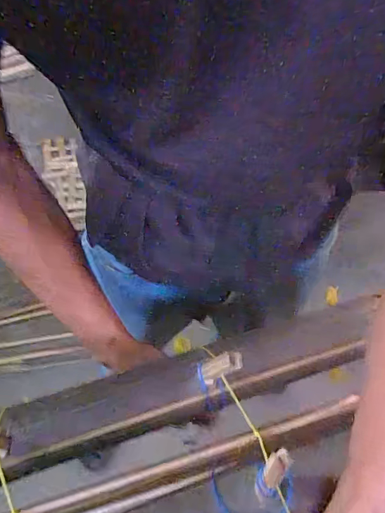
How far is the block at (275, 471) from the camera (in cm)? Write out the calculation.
Opposite edges: (285, 449), (266, 487)
Actual span ≈ 3.0 cm
Apparent span = √((285 − 266)² + (487 − 449)²) = 42 px
Focal length ≈ 410 px
Depth = focal length × actual span / apparent span = 410 × 3.0 / 42 = 29.3 cm
